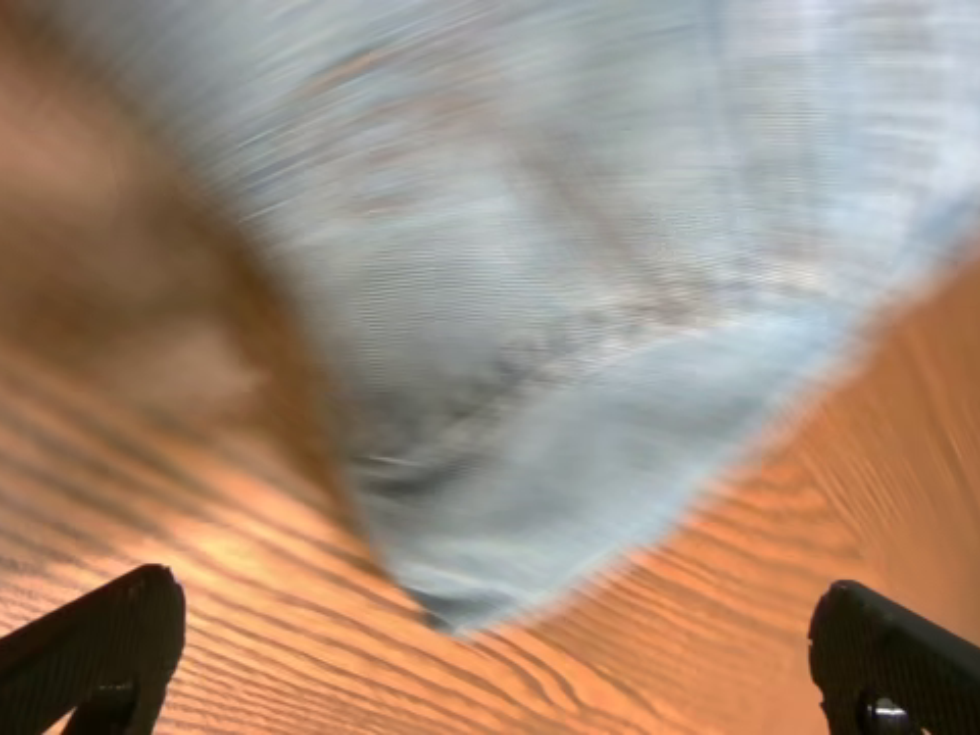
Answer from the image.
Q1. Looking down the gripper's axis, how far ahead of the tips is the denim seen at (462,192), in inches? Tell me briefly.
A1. The gripper's remaining advance to be level with the denim seen at (462,192) is 4.0 in.

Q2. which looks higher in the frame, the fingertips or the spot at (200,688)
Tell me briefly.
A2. In the frame, the fingertips appear higher than the spot at (200,688).

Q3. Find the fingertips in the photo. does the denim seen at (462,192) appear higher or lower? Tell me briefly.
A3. In the photo, the denim seen at (462,192) appears higher than the fingertips.

